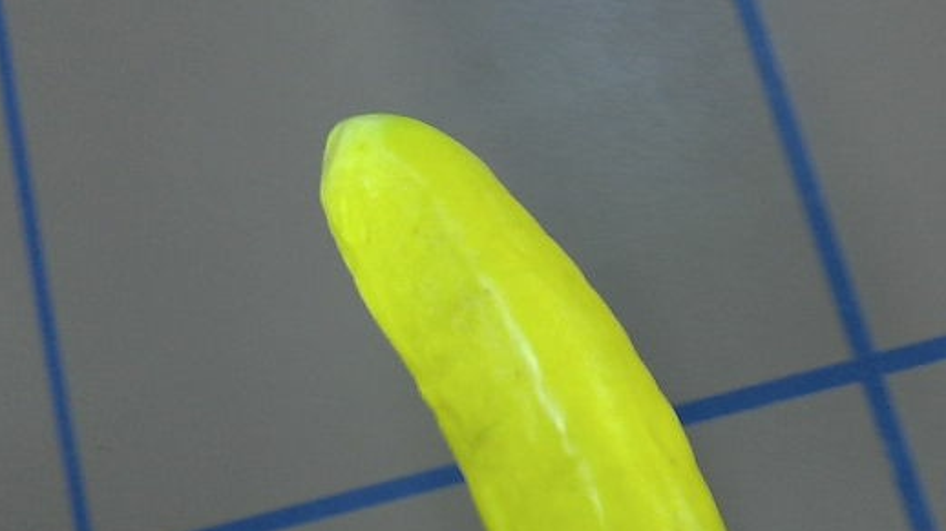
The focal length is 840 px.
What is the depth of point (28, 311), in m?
0.46
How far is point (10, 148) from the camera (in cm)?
47.3
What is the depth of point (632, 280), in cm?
39.9
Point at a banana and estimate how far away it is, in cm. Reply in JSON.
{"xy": [594, 504], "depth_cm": 13.7}
